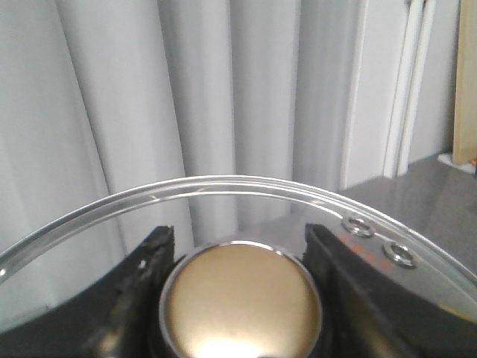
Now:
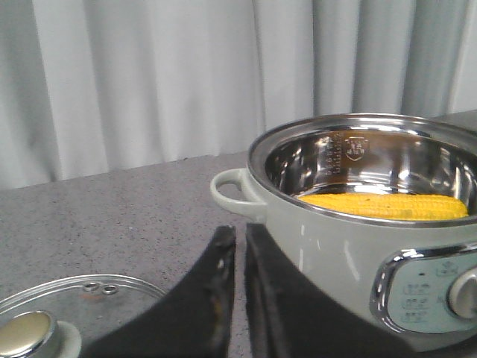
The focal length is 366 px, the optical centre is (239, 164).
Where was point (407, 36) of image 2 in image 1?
[293, 115]
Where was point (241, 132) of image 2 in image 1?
[87, 256]
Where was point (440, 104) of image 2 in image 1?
[333, 180]
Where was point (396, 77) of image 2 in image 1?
[285, 160]
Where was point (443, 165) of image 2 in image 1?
out of view
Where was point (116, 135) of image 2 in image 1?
out of view
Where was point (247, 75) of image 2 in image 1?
[87, 184]
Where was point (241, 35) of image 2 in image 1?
[71, 134]
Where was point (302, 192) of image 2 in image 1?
out of view
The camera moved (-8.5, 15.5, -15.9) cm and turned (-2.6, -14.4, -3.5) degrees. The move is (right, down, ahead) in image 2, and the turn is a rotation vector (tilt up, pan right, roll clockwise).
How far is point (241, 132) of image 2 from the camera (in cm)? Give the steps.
Same point in image 1: (87, 256)
Lens distortion: small
Corrected for the turn = (87, 256) rotated by (2.6, 14.4, 3.5) degrees = (183, 227)
Disparity in y = 227 - 132 = 95 px
Pixels from centre = 227 - 164 = 63 px
Depth = (focal length * move down - pixels from centre * move ahead) / disparity = (366 * 15.5 - 63 * (-15.9)) / 95 = (5673 - (-1001.7)) / 95 = 6674.7 / 95 = 70.3 cm
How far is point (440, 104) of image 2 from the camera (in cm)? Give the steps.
Same point in image 1: (333, 180)
Lens distortion: small
Corrected for the turn = (333, 180) rotated by (2.6, 14.4, 3.5) degrees = (439, 173)
Disparity in y = 173 - 104 = 69 px
Pixels from centre = 173 - 164 = 9 px
Depth = (focal length * move down - pixels from centre * move ahead) / disparity = (366 * 15.5 - 9 * (-15.9)) / 69 = (5673 - (-143.1)) / 69 = 5816.1 / 69 = 84.3 cm
